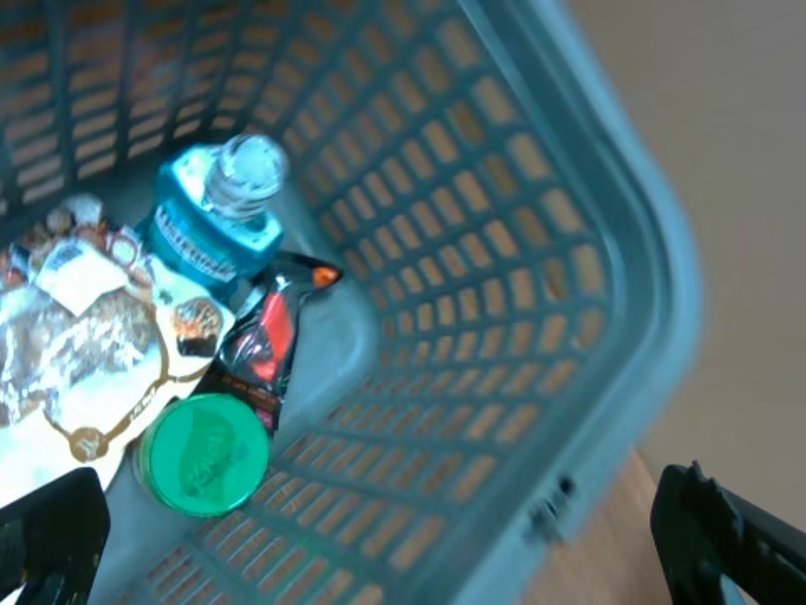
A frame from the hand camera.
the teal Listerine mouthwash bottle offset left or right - 8.9 centimeters to the left.
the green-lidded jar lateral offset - 9.7 centimeters to the left.
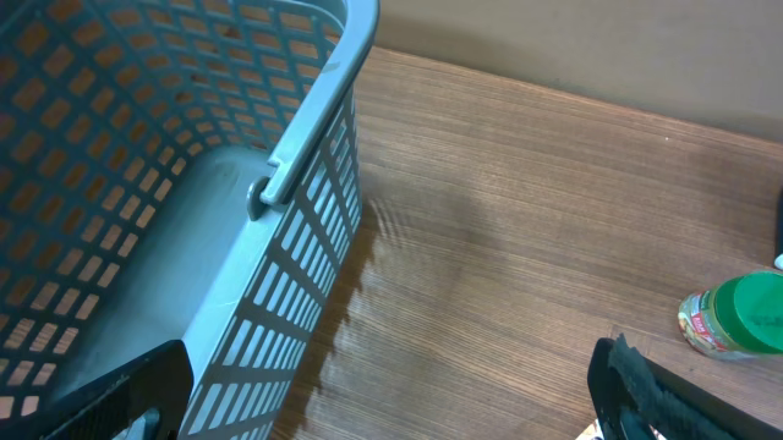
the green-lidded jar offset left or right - 28.5 centimeters to the right.
